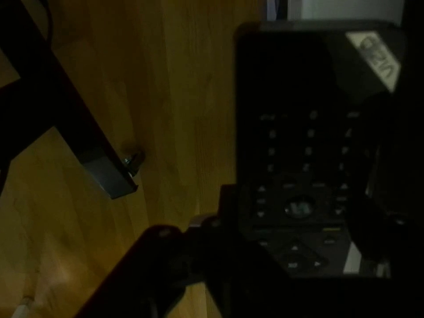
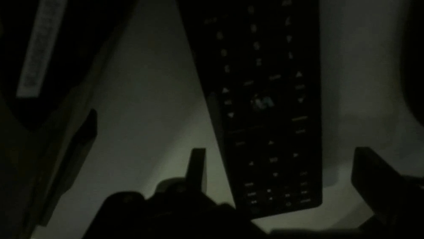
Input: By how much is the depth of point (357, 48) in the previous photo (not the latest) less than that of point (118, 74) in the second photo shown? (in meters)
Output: 0.039
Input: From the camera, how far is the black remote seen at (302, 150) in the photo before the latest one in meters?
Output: 0.134
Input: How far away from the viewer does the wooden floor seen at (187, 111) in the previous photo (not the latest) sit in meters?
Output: 0.877
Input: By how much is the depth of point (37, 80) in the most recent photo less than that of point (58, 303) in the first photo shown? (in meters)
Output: 1.192
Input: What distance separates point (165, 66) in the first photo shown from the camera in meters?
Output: 0.825
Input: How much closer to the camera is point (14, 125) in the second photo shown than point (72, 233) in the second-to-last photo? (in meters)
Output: 1.019
